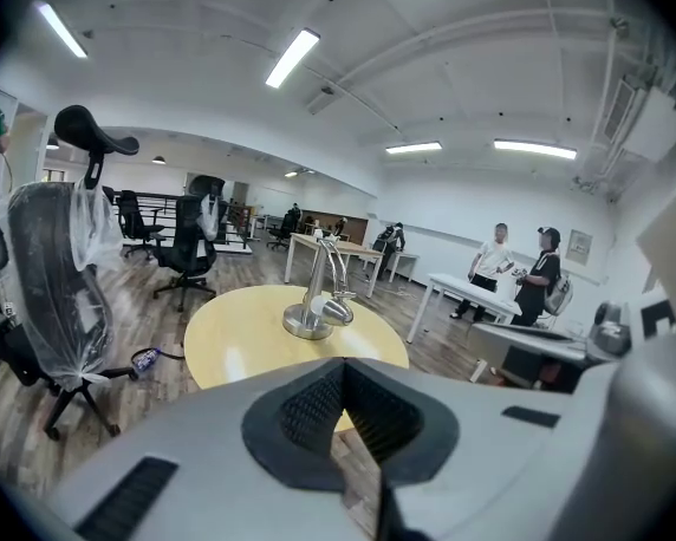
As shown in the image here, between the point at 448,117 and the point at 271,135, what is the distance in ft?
10.947

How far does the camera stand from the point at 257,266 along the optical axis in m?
2.959

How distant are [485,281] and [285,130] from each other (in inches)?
182.58

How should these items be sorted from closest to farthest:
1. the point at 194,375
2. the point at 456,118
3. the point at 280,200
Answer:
1. the point at 194,375
2. the point at 456,118
3. the point at 280,200

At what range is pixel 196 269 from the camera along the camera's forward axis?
135.8 cm

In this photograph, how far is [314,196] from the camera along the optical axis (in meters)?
5.692

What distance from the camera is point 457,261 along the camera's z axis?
350.7cm

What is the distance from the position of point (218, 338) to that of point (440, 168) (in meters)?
4.994

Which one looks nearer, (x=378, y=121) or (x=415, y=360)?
(x=415, y=360)

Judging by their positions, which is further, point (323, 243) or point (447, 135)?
point (447, 135)

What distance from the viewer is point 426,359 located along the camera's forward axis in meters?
1.519

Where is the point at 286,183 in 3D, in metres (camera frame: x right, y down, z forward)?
(-1.642, -2.765, 5.230)

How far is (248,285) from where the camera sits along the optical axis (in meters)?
2.214

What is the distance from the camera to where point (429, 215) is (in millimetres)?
3930

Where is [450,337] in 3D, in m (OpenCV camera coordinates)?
(1.471, 0.880, 2.023)

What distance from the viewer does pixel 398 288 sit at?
3698 millimetres

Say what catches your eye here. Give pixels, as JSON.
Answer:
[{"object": "lamp", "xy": [314, 300]}]

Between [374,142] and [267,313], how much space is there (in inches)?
182.73
